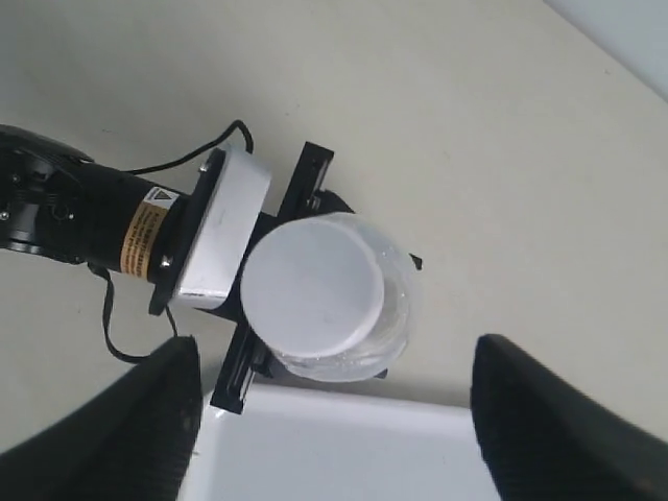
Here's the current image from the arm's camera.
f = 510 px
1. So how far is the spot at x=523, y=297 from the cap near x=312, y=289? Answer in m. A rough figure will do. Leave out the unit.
0.26
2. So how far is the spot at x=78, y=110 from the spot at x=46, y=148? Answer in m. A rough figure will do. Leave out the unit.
0.18
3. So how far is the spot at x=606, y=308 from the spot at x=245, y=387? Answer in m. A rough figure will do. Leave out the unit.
0.24
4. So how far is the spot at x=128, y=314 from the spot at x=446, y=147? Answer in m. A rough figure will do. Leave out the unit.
0.27
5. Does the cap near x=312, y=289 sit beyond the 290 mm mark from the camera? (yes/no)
No
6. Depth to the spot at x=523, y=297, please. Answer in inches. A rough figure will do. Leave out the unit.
14
